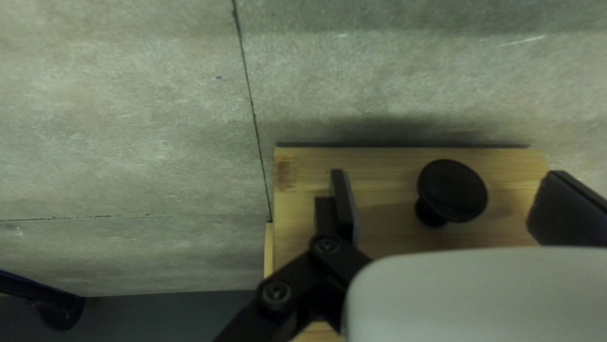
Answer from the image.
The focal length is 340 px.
Question: How about the black knob at pixel (451, 190), does it exceed 1 cm across? Return a boolean.
Answer: True

Question: I'd like the distance from the camera to the black knob at pixel (451, 190). A rough figure will do.
Answer: 15 cm

